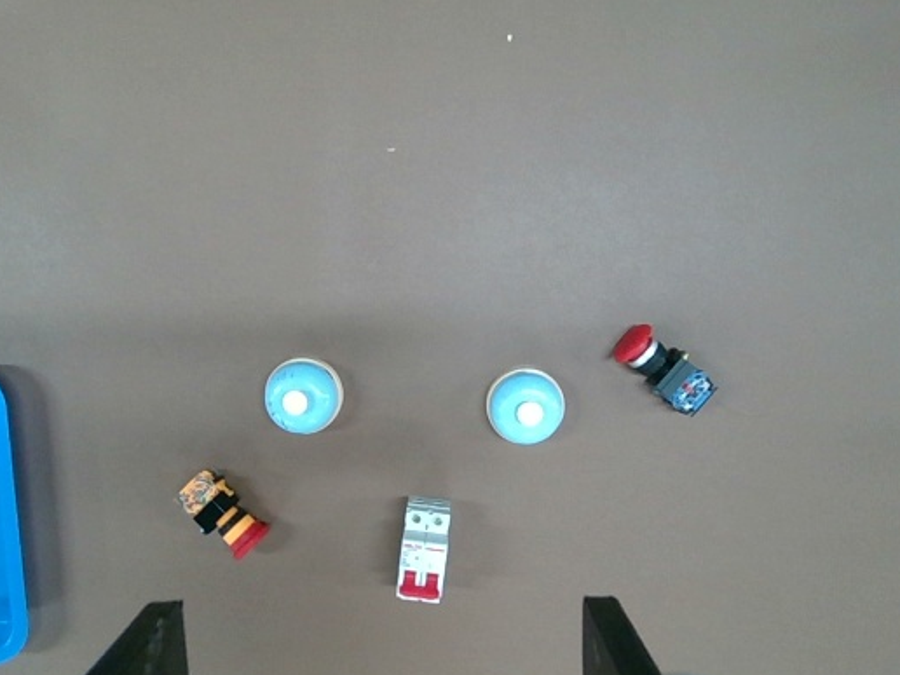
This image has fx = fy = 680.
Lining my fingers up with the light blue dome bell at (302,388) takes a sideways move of 8 centimeters left.
